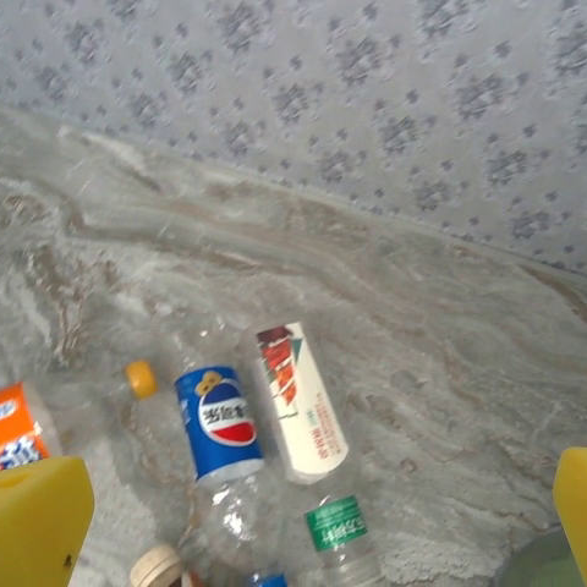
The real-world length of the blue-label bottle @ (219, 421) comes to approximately 8.4 cm.
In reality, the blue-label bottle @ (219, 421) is 4.8 cm wide.
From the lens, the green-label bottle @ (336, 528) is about 33.3 cm away.
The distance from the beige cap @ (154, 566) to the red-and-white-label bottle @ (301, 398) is 14.9 cm.
